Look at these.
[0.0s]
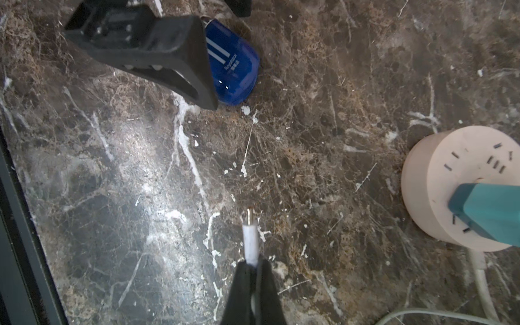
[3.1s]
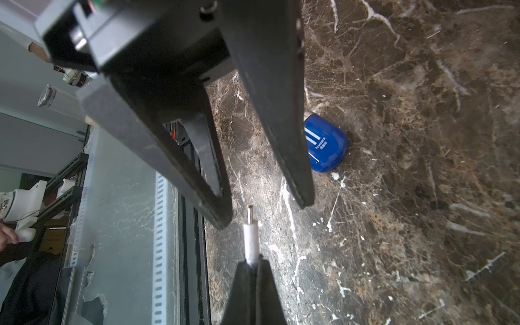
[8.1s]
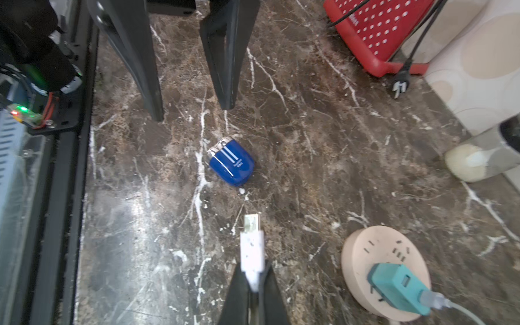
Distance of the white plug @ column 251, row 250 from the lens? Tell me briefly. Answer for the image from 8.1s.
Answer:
0.081 metres from the camera.
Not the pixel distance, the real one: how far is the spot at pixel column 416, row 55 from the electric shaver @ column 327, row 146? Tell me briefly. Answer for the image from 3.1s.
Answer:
They're about 0.144 metres apart.
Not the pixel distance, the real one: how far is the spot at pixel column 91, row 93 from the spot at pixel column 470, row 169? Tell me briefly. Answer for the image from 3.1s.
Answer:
About 0.279 metres.
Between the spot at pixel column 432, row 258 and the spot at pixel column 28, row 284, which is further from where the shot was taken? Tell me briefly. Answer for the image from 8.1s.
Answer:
The spot at pixel column 432, row 258 is farther.
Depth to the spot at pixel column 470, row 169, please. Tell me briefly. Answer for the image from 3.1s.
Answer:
That's 0.183 metres.
